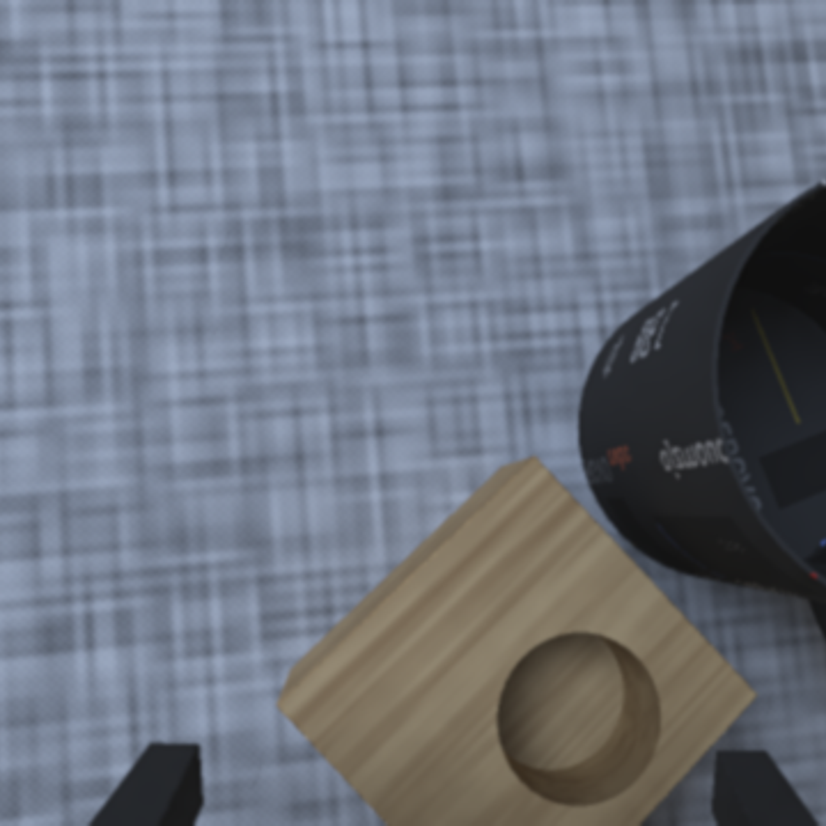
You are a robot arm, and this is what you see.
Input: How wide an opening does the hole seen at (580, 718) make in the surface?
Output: Approx. 4 cm
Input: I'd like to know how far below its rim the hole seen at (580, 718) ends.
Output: Approx. 3 cm
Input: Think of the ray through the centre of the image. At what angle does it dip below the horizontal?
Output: Approx. 82 deg
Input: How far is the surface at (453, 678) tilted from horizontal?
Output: Approx. 0 deg
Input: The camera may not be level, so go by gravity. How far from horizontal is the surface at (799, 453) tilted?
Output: Approx. 0 deg
